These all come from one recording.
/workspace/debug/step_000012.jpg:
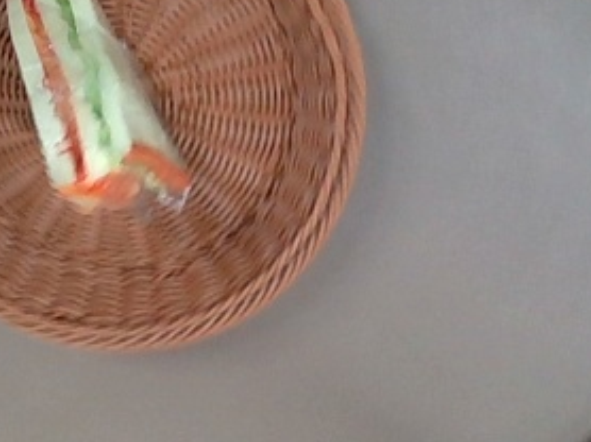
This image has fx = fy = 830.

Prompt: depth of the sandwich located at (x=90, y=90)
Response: around 44.1 cm

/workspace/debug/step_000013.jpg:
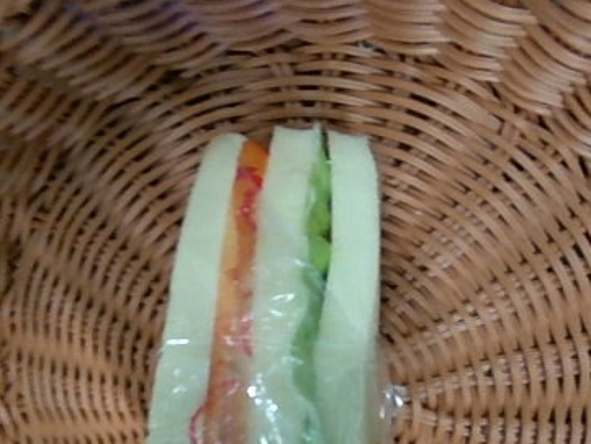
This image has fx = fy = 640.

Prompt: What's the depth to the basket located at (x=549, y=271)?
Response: around 20.2 cm

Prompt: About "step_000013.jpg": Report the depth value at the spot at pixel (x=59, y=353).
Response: around 22.4 cm

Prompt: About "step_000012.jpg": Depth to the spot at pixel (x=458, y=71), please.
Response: around 50.3 cm

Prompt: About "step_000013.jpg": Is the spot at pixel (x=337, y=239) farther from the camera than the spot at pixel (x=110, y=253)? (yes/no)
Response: no

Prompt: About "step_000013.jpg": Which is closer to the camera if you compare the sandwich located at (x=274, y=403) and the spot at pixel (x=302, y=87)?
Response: the sandwich located at (x=274, y=403)

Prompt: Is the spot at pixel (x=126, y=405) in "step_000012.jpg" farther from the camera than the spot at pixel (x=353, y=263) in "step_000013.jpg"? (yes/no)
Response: yes

